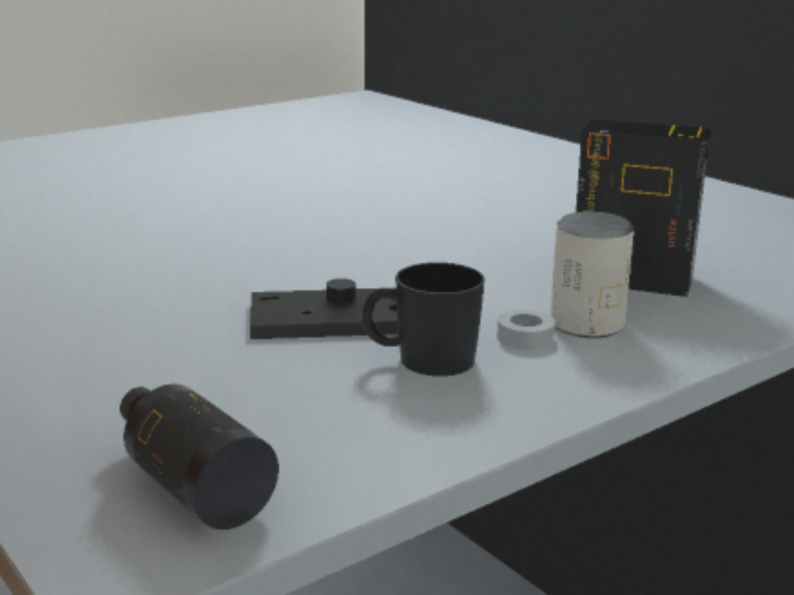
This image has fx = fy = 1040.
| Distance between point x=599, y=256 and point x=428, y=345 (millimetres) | 193 |
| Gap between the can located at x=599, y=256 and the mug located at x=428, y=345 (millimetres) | 99 |
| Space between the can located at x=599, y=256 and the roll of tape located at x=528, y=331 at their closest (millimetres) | 10 |
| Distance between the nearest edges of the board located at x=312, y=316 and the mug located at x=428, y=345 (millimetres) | 25 |
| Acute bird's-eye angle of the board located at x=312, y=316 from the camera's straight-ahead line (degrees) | 83 |
